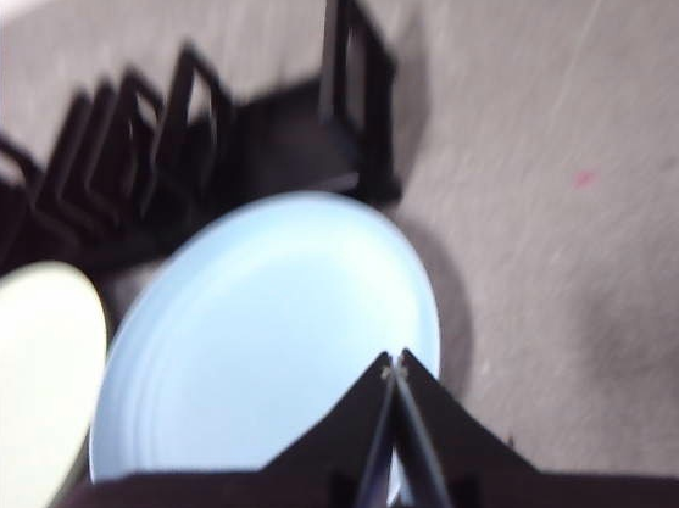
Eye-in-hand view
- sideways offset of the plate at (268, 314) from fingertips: Left: 7.6 cm.
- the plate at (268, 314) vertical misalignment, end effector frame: Down: 7.6 cm.
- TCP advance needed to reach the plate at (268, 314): 18.6 cm.
